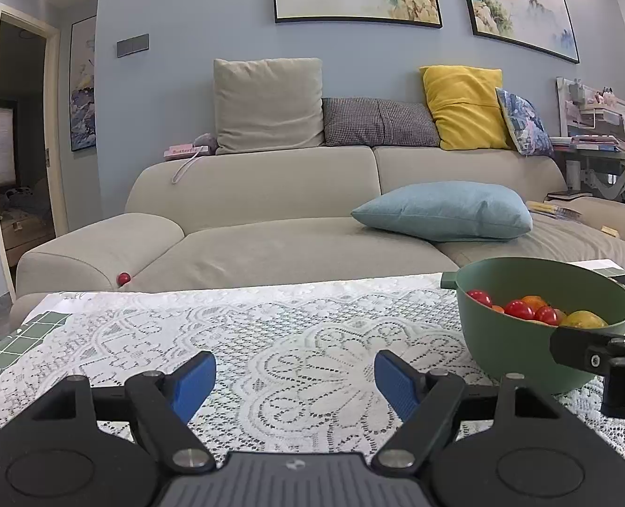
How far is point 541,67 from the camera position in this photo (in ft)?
4.660

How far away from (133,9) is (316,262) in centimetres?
161.5

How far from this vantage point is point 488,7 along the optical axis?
52.09 inches

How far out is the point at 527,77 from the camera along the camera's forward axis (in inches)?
56.49

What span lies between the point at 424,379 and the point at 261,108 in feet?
4.548

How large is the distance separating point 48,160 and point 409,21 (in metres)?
2.834

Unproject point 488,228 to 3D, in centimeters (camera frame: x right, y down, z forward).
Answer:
(41.5, -6.3, 75.1)

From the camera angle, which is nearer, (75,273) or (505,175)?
(75,273)

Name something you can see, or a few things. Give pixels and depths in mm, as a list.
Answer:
- bowl (513, 350): 237 mm
- small red ball (123, 278): 707 mm

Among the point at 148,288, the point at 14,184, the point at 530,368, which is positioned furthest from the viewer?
the point at 14,184

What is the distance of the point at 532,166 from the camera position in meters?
1.355

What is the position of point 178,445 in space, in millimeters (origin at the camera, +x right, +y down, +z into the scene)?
(-27, 39, 60)

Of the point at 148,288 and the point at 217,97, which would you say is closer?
the point at 148,288

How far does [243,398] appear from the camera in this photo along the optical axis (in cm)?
28.7

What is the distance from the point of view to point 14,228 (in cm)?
238.1

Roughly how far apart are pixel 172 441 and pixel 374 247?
732 millimetres

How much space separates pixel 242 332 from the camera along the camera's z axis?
419 mm

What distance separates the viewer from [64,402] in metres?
0.070
